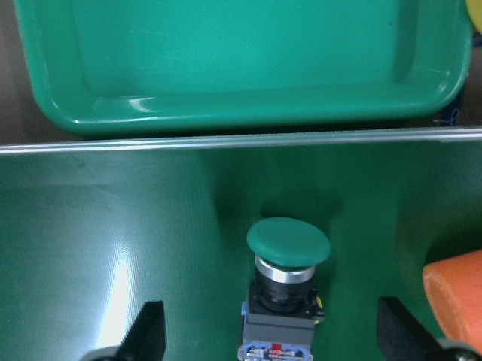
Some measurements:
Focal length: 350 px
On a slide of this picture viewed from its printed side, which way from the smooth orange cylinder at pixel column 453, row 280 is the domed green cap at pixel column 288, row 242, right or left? left
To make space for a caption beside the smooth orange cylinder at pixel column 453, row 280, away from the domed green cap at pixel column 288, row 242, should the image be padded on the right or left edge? right
